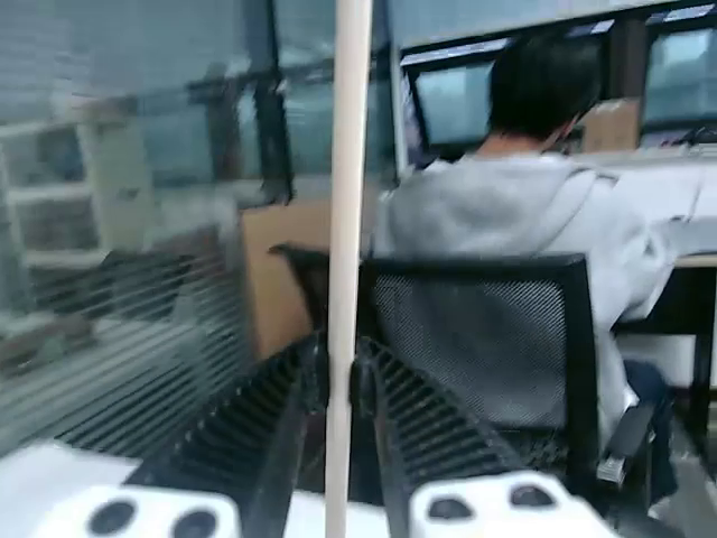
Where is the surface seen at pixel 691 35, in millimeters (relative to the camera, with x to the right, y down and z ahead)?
(1246, -838, 1867)

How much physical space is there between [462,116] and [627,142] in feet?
2.480

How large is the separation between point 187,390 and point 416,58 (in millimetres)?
1800

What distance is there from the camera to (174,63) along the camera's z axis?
3.919 feet

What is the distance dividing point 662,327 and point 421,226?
0.898 meters

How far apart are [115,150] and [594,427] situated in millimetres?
993

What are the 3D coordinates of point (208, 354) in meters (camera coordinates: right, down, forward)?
(-0.344, 0.219, 1.227)

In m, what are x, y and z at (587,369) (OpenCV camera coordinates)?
(0.300, 0.135, 0.654)

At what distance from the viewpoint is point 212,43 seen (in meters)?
1.303

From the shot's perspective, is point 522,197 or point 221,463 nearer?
point 221,463

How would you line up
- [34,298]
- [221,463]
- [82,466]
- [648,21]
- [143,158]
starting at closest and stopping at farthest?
[221,463]
[82,466]
[34,298]
[143,158]
[648,21]

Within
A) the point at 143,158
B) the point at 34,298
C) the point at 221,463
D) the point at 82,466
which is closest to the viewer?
the point at 221,463

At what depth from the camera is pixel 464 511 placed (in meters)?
0.075

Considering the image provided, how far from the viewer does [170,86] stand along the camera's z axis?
1.182 metres

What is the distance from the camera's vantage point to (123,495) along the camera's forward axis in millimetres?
75

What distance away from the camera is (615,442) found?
0.743 meters

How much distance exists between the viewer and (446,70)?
2307 millimetres

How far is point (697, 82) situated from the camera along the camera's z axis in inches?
74.81

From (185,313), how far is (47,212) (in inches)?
14.48

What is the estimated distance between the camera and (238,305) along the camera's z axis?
1.325 metres

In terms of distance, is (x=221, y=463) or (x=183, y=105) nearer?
(x=221, y=463)

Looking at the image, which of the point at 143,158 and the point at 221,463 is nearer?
the point at 221,463

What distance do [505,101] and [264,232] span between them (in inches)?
24.61
